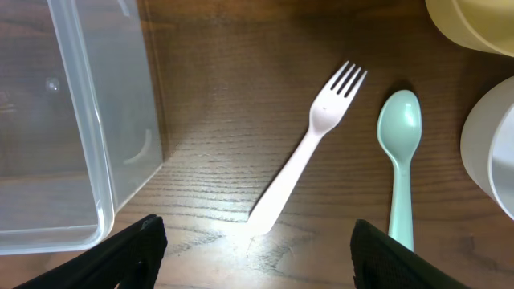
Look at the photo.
Query: If I poke the white bowl at (x=487, y=131) on its left side, will it slide toward the centre of the photo?
Result: No.
Query: Want the container at (x=52, y=116) farther from the image centre? Push it from which side, right or left?
Result: Right.
